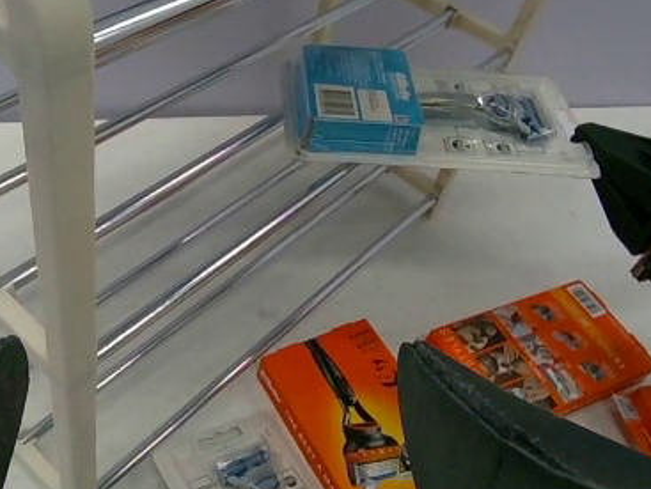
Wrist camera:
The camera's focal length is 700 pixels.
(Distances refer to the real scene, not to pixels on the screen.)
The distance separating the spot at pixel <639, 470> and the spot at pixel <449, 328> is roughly 50.7 cm.
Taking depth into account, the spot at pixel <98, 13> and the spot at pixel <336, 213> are 28.7 cm apart.
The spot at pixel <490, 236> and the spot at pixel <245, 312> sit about 27.2 cm from each other.
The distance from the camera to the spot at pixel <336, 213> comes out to 68.1 cm.
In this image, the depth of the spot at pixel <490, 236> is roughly 71.1 cm.
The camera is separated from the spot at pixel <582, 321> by 62.5 cm.
